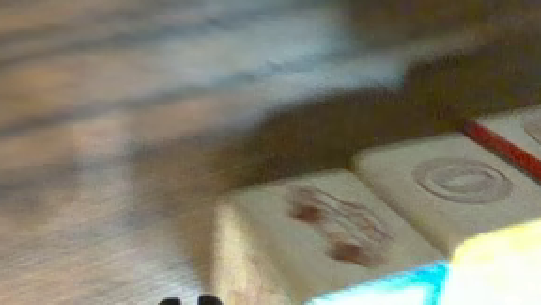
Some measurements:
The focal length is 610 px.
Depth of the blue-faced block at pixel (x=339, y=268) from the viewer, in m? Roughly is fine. roughly 0.10m
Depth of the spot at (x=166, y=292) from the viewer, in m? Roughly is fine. roughly 0.12m
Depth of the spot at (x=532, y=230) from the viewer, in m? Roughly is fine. roughly 0.12m
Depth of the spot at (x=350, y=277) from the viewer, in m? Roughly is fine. roughly 0.10m
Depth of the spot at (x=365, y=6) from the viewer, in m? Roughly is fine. roughly 0.11m
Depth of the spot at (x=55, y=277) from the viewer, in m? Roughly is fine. roughly 0.11m
